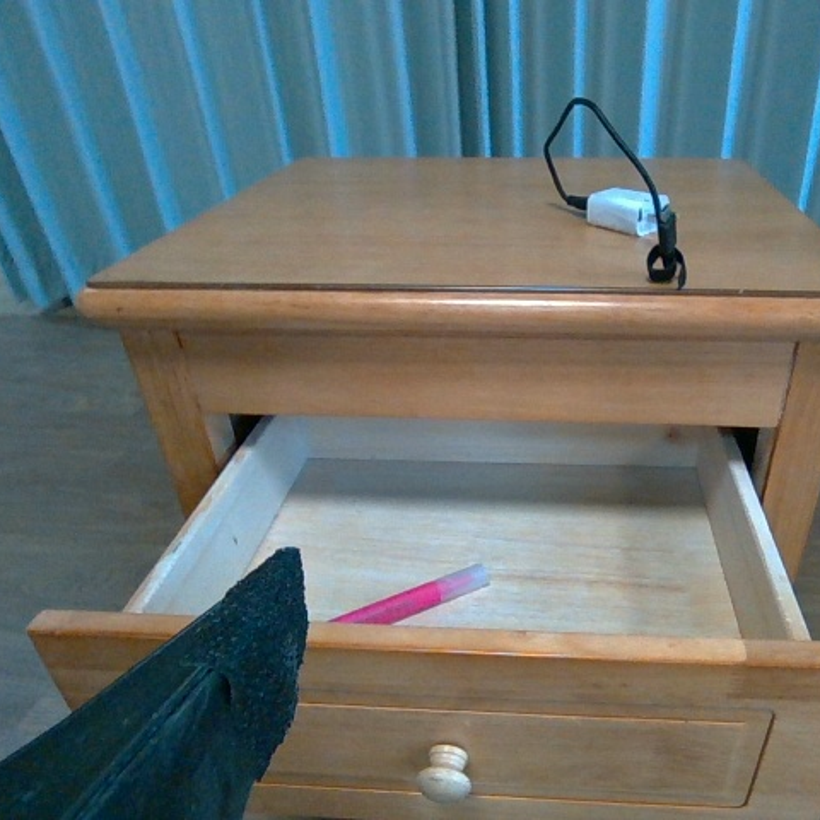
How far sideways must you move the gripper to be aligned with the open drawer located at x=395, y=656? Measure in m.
left 0.059 meters
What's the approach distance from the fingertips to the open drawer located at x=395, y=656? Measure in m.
0.123 meters
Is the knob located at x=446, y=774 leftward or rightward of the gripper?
left
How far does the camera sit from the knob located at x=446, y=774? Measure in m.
0.307 meters
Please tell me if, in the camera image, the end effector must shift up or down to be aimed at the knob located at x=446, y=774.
down
